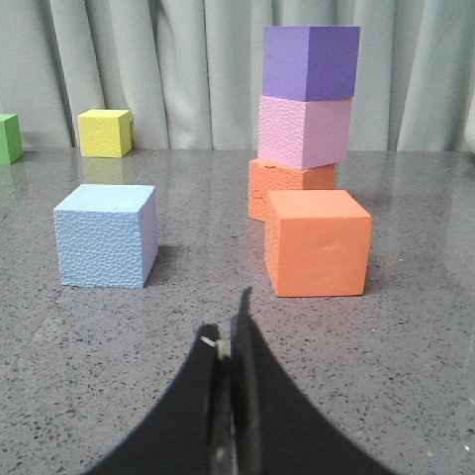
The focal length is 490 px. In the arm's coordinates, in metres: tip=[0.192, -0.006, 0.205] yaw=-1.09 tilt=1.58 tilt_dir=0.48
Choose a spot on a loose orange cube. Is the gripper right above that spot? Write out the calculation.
Loose orange cube: pixel (319, 242)
Where the gripper would land: below the image
Offset right in the image ≈ 0.060 m
Offset up in the image ≈ 0.207 m
Image right, in the arm's axes = (cos(yaw), sin(yaw)) = (cos(-1.09), sin(-1.09)) = (0.462, -0.887)
Image up, in the arm's axes = (-sin(yaw), cos(yaw)) = (0.887, 0.462)
Move = offset right × image right + offset up × image up = 0.060 × (0.462, -0.887) + 0.207 × (0.887, 0.462) = (0.211, 0.042) m
New position = tip + move = (0.192, -0.006) + (0.211, 0.042) = (0.403, 0.036) m
Length of the move = √(0.211² + 0.042²) = 0.215 m
Lined up (within 0.02 m)? 0.215 ≥ 0.02, so no
